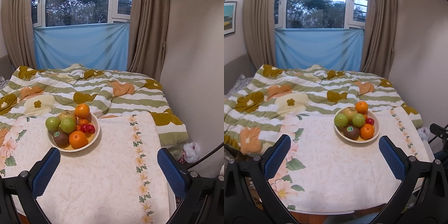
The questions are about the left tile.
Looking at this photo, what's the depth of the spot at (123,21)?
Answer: 114.6 cm
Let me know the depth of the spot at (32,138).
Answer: 38.3 cm
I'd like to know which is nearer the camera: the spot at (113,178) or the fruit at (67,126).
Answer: The spot at (113,178)
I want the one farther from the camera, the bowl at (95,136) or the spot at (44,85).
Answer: The spot at (44,85)
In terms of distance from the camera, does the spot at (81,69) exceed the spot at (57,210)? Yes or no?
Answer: Yes
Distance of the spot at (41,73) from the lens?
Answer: 106.0 cm
